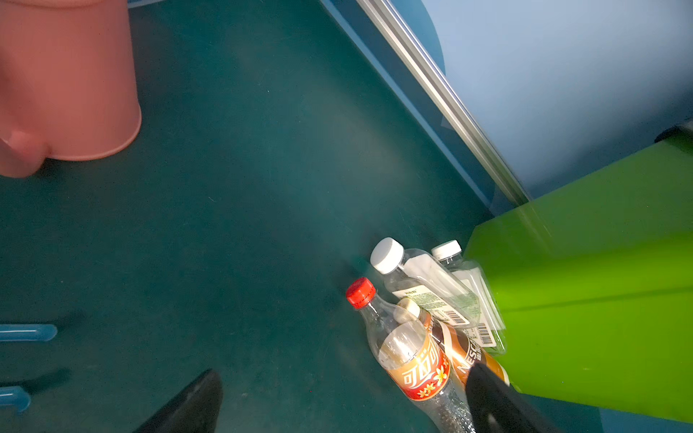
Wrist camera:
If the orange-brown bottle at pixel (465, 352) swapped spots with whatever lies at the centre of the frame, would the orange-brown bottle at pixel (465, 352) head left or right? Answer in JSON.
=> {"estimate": "left"}
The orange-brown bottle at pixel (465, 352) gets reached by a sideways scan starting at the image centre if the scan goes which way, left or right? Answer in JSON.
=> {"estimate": "right"}
